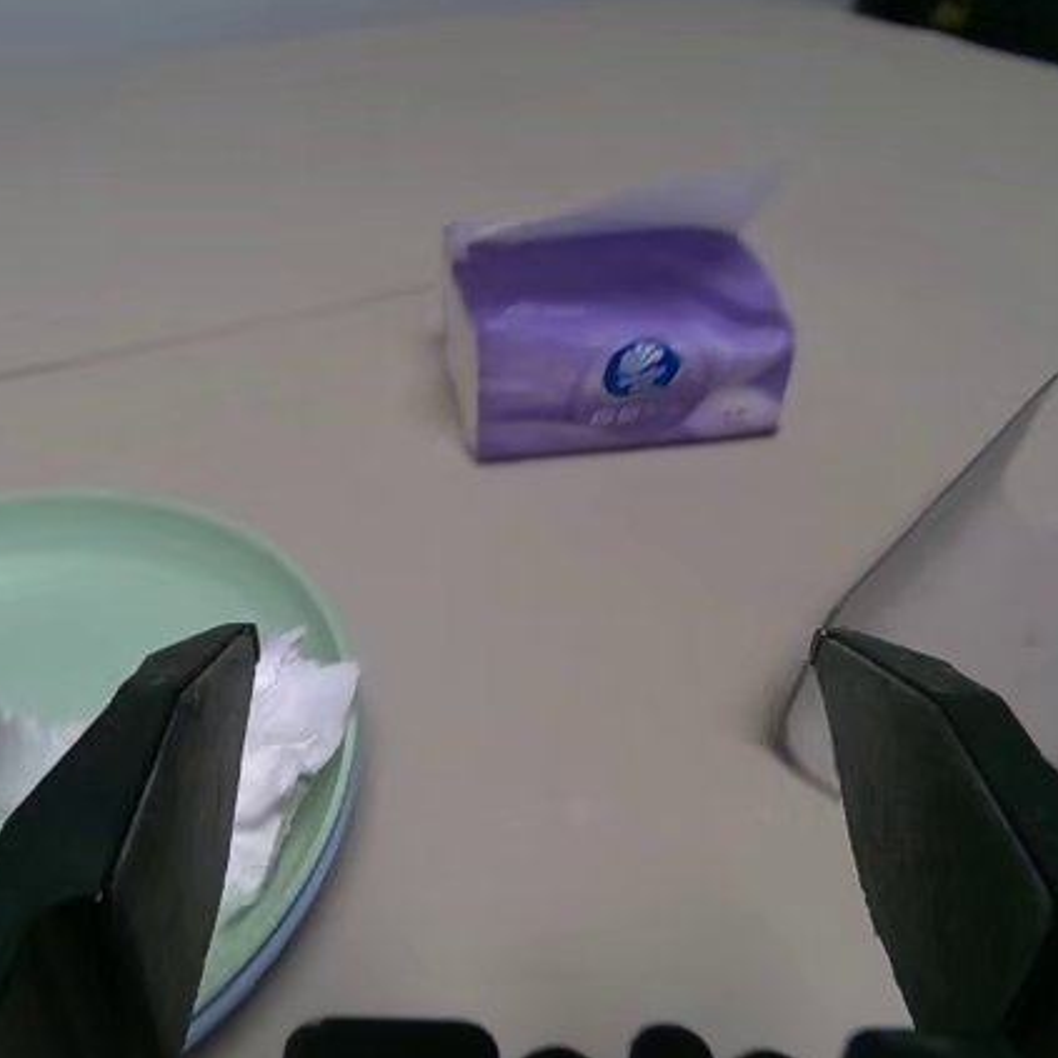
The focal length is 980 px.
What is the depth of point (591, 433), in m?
0.35
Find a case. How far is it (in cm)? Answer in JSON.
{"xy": [1044, 601], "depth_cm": 29.6}
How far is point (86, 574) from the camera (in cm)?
28.8
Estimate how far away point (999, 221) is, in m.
0.53
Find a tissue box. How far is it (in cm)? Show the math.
Position in the image: (616, 341)
Endpoints: (600, 204), (634, 447)
Size in pixels = √((634 - 600)² + (447 - 204)²) = 245 px
True size ≈ 8.8 cm
Distance from the camera = focal length · true size / size in pixels = 980 · 8.8 / 245 = 35.2 cm
